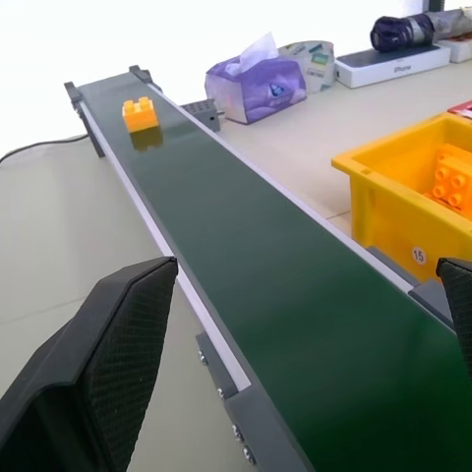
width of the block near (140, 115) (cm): 3
